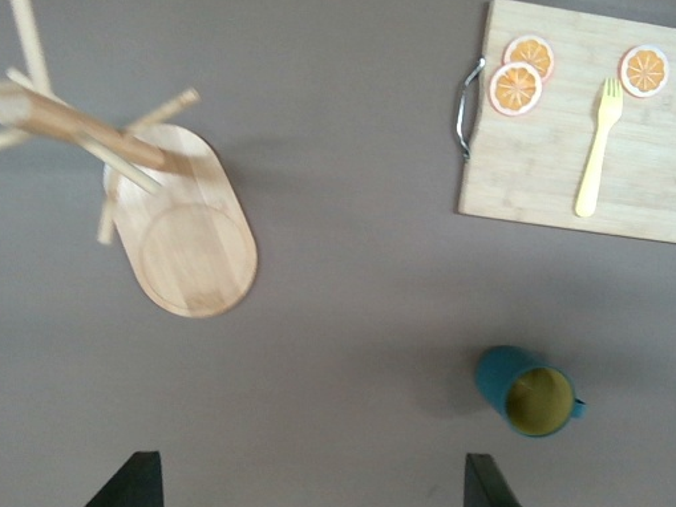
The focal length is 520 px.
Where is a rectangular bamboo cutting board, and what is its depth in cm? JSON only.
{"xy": [674, 178], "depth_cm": 60.8}
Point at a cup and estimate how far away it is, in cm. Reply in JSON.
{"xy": [530, 392], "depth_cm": 61.4}
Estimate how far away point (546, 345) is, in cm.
64.3
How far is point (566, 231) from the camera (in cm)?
62.3
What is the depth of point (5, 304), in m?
0.58
